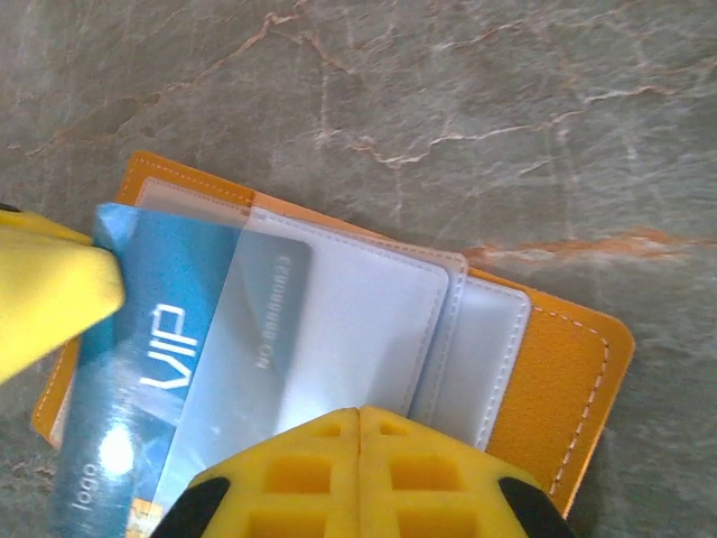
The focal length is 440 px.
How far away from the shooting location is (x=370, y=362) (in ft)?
0.316

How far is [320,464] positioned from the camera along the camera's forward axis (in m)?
0.070

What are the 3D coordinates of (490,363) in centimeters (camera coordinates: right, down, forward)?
(2.5, 2.0, 8.8)

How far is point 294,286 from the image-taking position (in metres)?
0.104

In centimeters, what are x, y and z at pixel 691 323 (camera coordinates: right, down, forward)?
(5.8, 1.0, 7.7)

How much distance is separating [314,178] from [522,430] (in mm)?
82

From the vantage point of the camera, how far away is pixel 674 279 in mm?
79

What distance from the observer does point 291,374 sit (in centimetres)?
10.2

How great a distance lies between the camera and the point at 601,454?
80 millimetres

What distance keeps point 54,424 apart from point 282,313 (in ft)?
0.343

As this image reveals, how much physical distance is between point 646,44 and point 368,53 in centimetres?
6.8

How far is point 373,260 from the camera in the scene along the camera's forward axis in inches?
3.90

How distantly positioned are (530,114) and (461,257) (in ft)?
0.116

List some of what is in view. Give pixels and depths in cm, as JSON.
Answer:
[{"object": "blue card", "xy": [168, 336], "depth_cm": 10.7}, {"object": "holder", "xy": [560, 381], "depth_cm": 8.3}]

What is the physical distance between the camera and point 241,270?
106 mm

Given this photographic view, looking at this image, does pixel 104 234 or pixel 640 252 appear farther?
pixel 104 234

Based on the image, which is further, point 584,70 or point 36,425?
point 36,425
